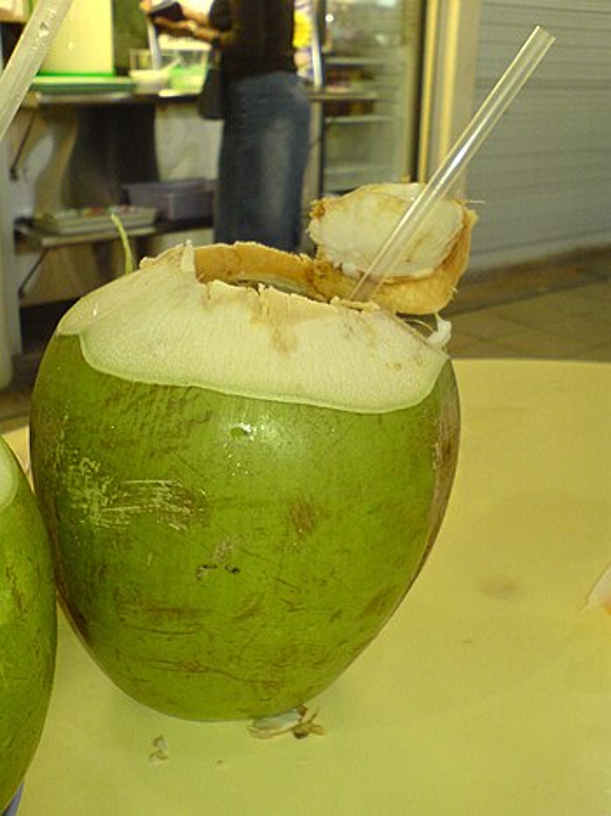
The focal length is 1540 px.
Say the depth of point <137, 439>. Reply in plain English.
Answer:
The estimated depth of point <137, 439> from the camera is 56 centimeters.
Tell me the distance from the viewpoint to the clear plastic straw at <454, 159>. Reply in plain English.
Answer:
In camera coordinates, the clear plastic straw at <454, 159> has a depth of 61 centimeters.
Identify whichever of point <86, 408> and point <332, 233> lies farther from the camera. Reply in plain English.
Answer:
Of point <86, 408> and point <332, 233>, the one sitting further away is point <332, 233>.
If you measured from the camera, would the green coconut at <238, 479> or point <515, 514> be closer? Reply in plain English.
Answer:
Looking at the green coconut at <238, 479> and point <515, 514>, the camera sits closer to the green coconut at <238, 479>.
